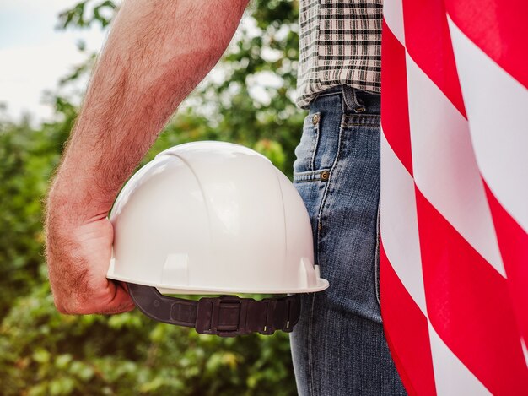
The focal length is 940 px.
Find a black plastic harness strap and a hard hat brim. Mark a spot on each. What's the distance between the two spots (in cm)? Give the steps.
Black plastic harness strap: pixel (219, 311), depth ≈ 99.1 cm
Hard hat brim: pixel (217, 290), depth ≈ 97.3 cm
Gap in the image plane ≈ 2.5 cm
Depth gap = 99.1 - 97.3 = 1.8 cm
Total distance = √(gap in the image plane² + depth gap²) = √(2.5² + 1.8²) = 3.1 cm
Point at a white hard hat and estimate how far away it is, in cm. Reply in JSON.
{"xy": [212, 226], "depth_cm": 97.8}
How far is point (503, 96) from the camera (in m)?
0.79
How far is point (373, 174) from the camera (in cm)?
104.1
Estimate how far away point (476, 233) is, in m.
0.83
